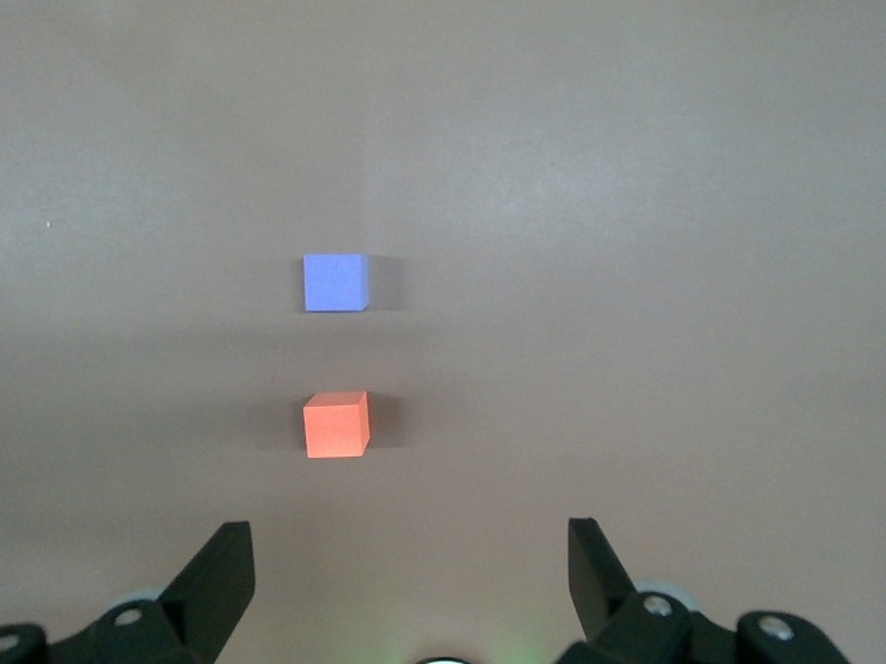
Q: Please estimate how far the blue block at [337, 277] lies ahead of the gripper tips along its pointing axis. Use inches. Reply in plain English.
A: Approximately 16.4 in.
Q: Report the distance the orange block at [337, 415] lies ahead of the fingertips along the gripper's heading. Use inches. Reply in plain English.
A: The orange block at [337, 415]: 16.9 in.
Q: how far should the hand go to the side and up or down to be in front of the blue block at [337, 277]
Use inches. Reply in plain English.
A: Slide 4.0 in left and 2.9 in up.
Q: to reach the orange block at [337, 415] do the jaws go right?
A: No
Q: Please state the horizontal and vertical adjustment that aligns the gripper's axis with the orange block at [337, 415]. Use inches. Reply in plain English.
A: It's 4.2 in left and 3.2 in down in the gripper's frame.
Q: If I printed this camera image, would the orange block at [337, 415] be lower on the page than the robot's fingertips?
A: No.
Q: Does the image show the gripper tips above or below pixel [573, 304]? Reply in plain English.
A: In the image, the gripper tips are below pixel [573, 304].
